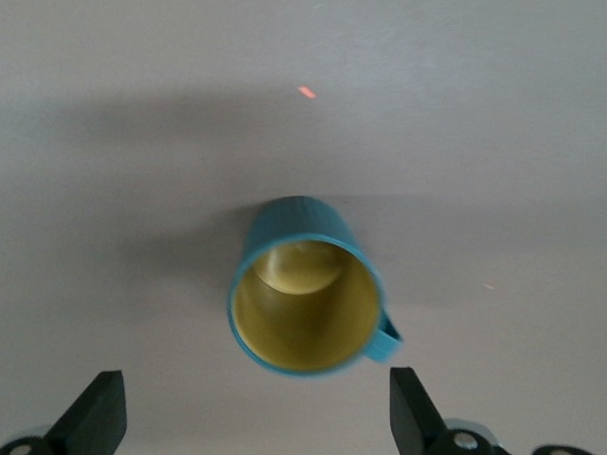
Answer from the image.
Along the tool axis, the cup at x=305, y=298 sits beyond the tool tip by 16.7 centimetres.
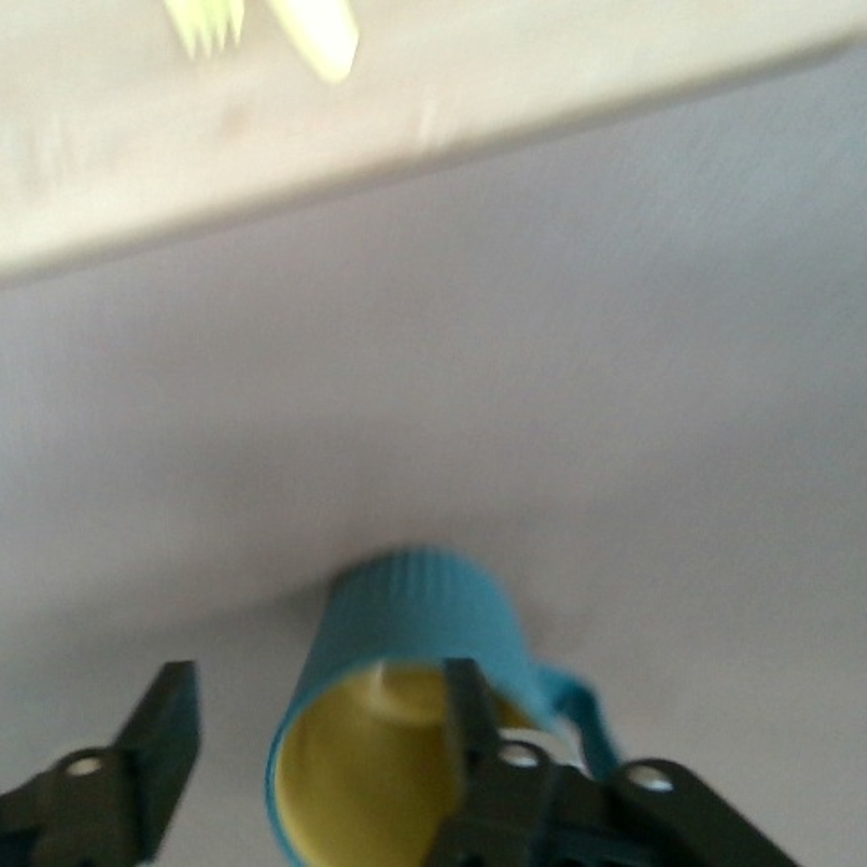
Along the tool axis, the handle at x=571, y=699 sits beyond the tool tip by 8.9 centimetres.
